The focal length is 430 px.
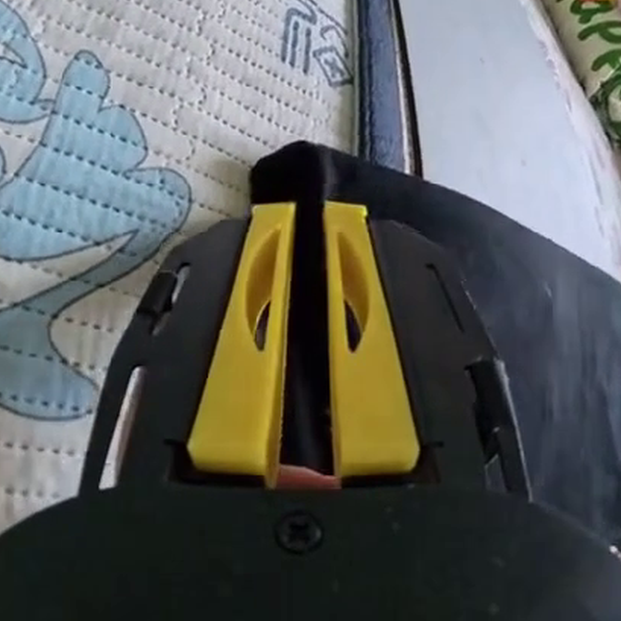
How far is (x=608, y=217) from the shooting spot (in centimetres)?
100.4

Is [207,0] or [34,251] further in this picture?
[207,0]

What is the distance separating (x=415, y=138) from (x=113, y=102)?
0.26m

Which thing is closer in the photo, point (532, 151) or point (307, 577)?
point (307, 577)

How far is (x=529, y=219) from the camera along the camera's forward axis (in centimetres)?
48.6

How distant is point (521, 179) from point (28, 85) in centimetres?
54.5

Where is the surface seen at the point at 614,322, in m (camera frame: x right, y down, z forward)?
(0.428, 0.040, 0.526)

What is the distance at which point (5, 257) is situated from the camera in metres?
0.16

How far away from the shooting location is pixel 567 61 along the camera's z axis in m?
1.42

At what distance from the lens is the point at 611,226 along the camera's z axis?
1.01 meters

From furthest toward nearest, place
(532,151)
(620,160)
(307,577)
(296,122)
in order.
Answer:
(620,160), (532,151), (296,122), (307,577)

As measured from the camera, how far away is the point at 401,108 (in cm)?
35.4

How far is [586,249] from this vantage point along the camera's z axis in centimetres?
64.9

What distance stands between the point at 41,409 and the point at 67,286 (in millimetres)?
57

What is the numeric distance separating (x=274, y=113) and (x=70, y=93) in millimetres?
139

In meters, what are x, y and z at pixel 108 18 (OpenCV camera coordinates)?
(-0.125, -0.167, 0.197)

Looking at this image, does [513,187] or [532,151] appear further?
[532,151]

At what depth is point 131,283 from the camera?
0.662ft

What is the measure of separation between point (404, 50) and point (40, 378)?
0.42m

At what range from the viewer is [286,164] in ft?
0.81

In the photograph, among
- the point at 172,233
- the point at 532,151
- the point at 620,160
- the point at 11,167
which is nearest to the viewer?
the point at 11,167

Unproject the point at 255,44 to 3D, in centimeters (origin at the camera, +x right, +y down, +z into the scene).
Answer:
(-4.1, -19.1, 26.8)

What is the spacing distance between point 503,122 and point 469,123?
122 millimetres
